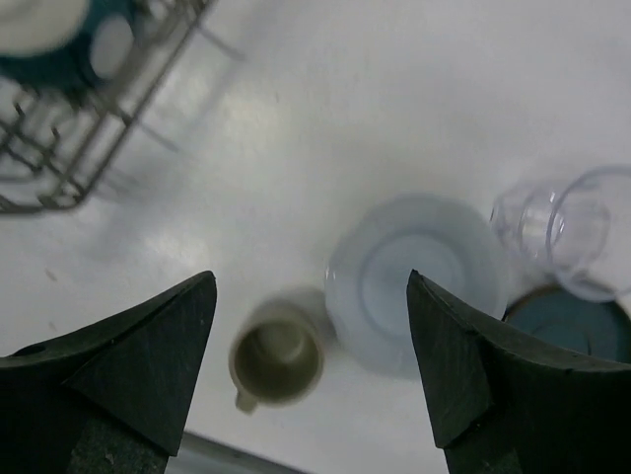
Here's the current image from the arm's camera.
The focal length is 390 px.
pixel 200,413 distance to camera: 32.6 cm.
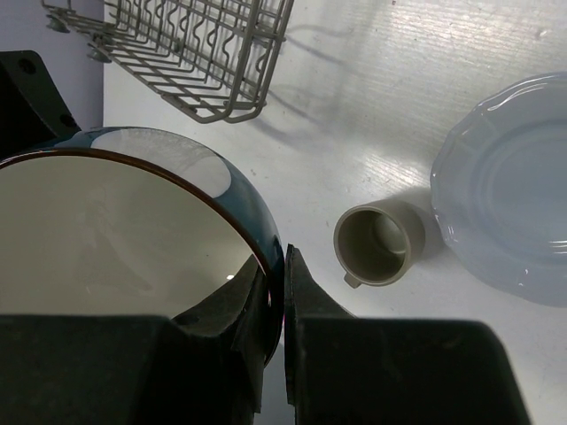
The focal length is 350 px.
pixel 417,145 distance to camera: 28.8 cm.
